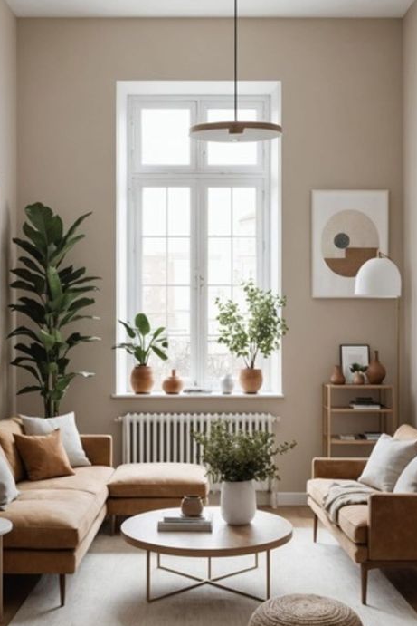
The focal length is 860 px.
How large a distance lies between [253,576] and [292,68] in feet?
12.4

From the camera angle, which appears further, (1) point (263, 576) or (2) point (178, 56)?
(2) point (178, 56)

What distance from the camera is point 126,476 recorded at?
551cm

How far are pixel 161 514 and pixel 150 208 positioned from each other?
2988mm

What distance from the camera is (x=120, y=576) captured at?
4.71 meters

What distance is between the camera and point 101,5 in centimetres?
627

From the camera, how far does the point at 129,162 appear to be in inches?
272

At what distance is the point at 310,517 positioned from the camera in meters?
6.07

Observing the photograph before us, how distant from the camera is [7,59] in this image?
20.3 ft

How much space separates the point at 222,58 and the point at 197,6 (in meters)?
0.42

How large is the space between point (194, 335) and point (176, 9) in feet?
8.06

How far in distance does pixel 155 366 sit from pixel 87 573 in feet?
7.67

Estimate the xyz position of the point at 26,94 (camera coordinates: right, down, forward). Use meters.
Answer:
(-1.37, -1.64, 6.47)

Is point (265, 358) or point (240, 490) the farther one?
point (265, 358)

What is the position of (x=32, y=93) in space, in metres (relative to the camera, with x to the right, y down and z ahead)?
(-1.33, -1.64, 6.47)

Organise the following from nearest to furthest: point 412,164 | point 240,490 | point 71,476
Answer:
point 240,490, point 71,476, point 412,164

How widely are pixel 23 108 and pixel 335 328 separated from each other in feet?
9.41

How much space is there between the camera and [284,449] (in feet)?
14.5

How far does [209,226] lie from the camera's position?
6.90 m

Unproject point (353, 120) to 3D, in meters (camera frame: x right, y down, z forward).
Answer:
(1.09, -1.45, 6.52)

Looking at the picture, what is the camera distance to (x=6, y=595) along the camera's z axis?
4347 millimetres

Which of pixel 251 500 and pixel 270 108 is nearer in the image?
pixel 251 500

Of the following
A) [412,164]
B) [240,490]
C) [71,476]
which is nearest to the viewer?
[240,490]
